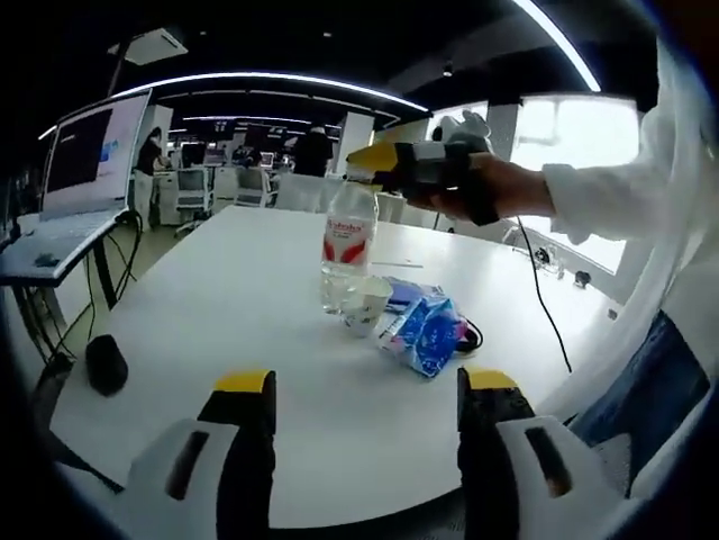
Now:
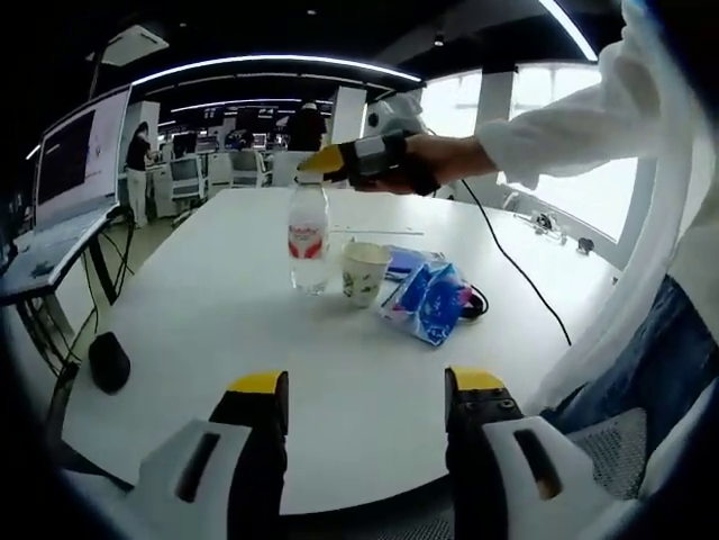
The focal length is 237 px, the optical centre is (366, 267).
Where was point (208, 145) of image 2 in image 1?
[216, 158]
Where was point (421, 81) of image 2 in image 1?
[428, 111]
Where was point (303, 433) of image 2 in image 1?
[299, 453]
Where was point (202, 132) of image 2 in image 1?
[211, 144]
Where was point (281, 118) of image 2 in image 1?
[289, 139]
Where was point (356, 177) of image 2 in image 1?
moved
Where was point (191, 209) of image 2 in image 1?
[194, 221]
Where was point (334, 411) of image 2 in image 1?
[330, 434]
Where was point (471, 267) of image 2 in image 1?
[468, 301]
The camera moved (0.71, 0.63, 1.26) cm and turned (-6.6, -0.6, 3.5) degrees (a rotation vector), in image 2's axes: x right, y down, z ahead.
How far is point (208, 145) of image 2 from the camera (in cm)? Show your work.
Match in image 1: (216, 158)
Lens distortion: too large to triangulate
Depth by eye ~ 254.1 cm
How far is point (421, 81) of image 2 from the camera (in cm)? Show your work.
Match in image 1: (428, 111)
Lens distortion: too large to triangulate
Depth by eye ~ 356.2 cm
